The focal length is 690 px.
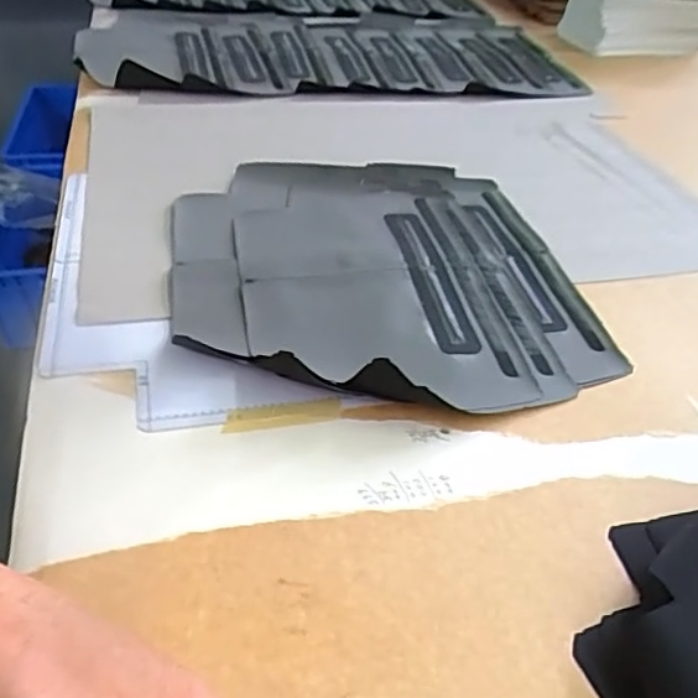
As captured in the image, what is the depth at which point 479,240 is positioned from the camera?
0.547 m

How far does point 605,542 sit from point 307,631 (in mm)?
157

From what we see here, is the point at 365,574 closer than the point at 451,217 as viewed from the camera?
Yes

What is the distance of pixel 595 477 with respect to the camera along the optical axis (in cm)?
37.6

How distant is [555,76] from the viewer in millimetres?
870

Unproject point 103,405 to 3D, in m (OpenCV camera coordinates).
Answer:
(-0.140, 0.033, 0.397)

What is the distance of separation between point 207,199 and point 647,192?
1.328ft

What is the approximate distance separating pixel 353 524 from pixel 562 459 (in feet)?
0.427

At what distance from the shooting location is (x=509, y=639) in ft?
0.973

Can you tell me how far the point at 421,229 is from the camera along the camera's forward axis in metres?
0.555

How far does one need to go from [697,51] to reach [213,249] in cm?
82.5

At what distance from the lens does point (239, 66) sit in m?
0.845

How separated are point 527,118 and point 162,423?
565 mm

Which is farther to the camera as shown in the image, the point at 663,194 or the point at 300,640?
the point at 663,194

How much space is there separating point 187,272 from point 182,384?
0.377 feet

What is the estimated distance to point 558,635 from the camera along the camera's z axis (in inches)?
11.74

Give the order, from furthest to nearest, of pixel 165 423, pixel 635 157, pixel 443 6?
pixel 443 6, pixel 635 157, pixel 165 423

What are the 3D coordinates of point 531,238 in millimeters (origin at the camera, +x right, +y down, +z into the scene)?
(148, -89, 556)

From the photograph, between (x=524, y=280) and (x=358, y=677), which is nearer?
(x=358, y=677)

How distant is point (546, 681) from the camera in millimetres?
282

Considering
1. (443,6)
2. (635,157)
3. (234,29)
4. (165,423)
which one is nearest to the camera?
(165,423)

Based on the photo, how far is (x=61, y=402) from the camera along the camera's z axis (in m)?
0.399

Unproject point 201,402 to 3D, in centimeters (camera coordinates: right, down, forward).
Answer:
(-8.5, 3.1, 39.7)
